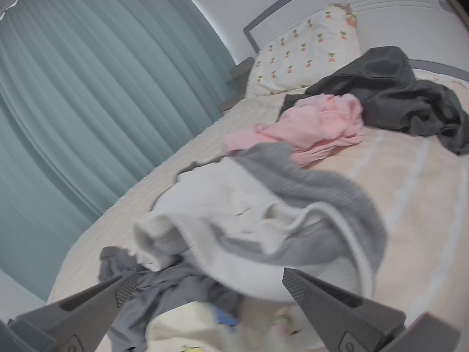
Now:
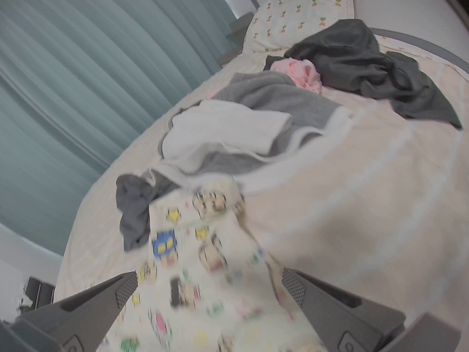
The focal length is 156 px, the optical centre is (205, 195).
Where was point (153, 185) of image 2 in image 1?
[153, 275]
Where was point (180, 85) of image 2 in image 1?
[181, 132]
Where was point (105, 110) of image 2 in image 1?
[102, 154]
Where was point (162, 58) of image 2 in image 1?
[163, 104]
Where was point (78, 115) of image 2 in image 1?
[74, 156]
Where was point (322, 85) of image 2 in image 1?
[364, 125]
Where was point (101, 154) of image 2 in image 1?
[95, 200]
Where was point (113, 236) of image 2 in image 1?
hidden
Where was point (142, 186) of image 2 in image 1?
[136, 274]
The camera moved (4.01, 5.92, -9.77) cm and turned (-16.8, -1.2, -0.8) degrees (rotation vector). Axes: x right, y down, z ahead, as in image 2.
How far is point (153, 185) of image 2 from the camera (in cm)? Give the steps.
Match in image 1: (153, 275)
Lens distortion: too large to triangulate
Estimated depth ≈ 28.0 cm
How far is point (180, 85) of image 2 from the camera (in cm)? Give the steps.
Match in image 1: (181, 132)
Lens distortion: too large to triangulate
Estimated depth ≈ 106.7 cm
